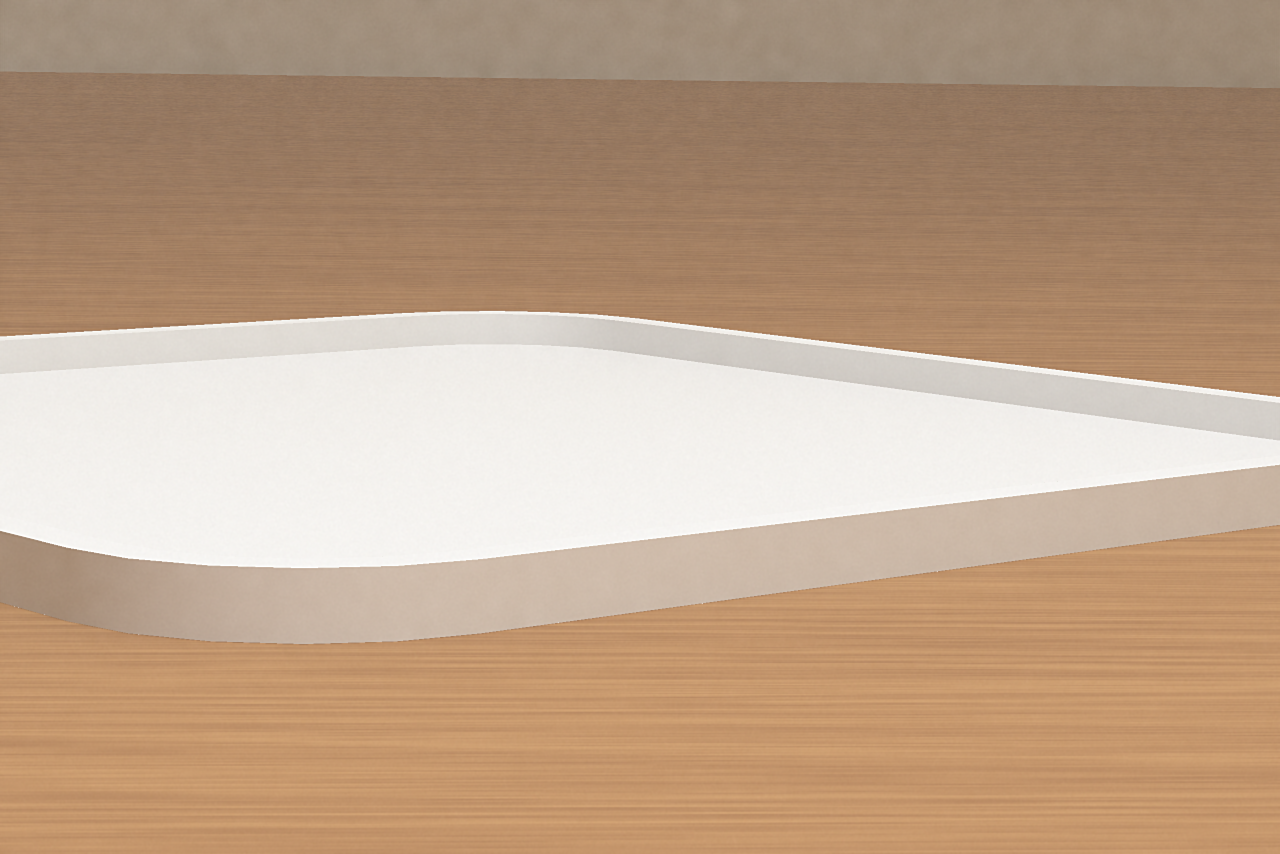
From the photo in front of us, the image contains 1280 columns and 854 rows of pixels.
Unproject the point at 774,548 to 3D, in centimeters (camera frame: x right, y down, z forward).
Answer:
(2.1, 1.9, 52.1)

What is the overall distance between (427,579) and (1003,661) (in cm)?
8.2

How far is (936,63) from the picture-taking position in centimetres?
419.5

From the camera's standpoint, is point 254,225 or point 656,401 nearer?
point 656,401

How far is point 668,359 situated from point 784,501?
24.1cm

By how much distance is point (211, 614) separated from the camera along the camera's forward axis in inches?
18.72

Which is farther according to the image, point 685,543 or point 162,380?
point 162,380

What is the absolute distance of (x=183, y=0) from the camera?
13.508 ft

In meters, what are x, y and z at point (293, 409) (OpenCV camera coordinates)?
(-0.074, -0.004, 0.723)

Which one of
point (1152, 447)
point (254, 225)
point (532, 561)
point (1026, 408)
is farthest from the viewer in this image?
point (254, 225)

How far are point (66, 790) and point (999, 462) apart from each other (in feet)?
0.994

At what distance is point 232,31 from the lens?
13.538 ft

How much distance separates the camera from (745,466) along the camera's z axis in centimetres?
64.3

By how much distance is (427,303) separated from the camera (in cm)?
101.8

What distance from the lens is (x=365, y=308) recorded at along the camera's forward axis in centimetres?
99.8

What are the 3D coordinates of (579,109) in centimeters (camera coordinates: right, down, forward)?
(-5.3, -27.6, 294.2)

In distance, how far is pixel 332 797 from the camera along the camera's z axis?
384mm

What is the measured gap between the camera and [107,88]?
3405 millimetres

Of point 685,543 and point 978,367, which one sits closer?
point 685,543

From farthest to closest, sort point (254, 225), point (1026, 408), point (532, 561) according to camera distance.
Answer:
point (254, 225), point (1026, 408), point (532, 561)

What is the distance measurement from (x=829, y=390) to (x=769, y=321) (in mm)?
203

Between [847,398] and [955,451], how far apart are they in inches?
3.57

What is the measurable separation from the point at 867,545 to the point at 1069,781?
139mm
